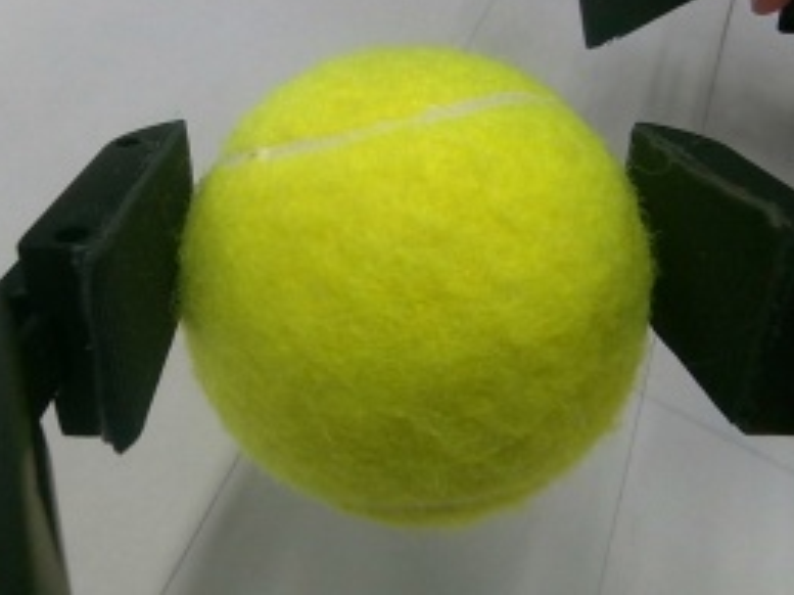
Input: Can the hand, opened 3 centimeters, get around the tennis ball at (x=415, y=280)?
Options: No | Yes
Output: No
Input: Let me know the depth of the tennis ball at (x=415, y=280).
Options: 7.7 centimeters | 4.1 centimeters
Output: 7.7 centimeters
